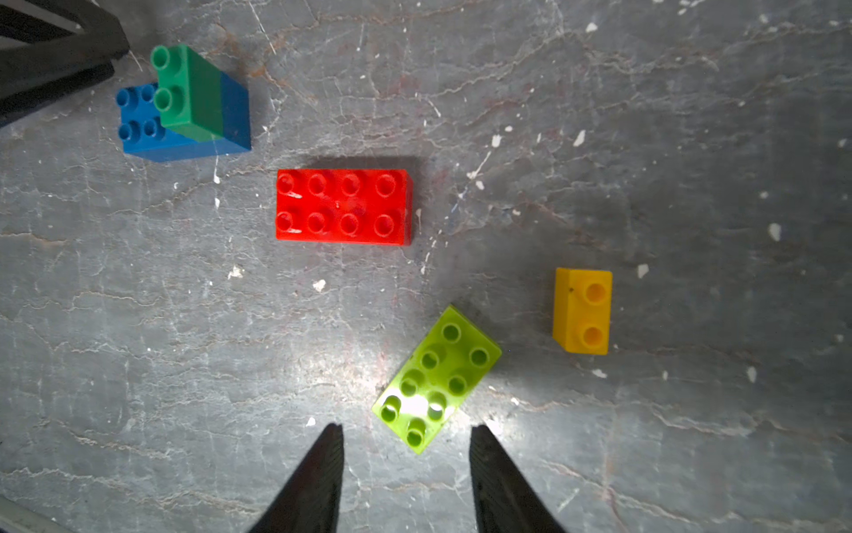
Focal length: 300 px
> In the camera image, which one lacks the other on its right side: the lime green studded plastic brick located at <457, 354> or the blue brick located at <155, 143>?
the lime green studded plastic brick
> Where should a robot be, right or left of the small yellow two-stud brick located at <584, 287>, to pull it away from the side edge of the picture it's nearest?
left
> If this image were projected onto a thin screen and watched from in front of the screen, would the blue brick located at <155, 143> appear to the left or right of the small yellow two-stud brick located at <584, 287>?
left
> Sweeping your gaze up the frame from its lower edge, which would you notice first, the lime green studded plastic brick located at <457, 354> or the blue brick located at <155, 143>?
the lime green studded plastic brick
